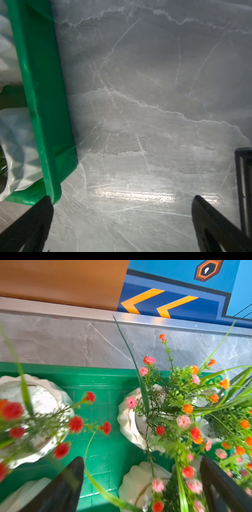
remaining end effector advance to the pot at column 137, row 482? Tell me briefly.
Close to 5.8 cm.
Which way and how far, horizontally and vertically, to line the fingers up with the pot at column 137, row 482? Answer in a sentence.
Slide 0.8 cm to the left and 11.9 cm down.
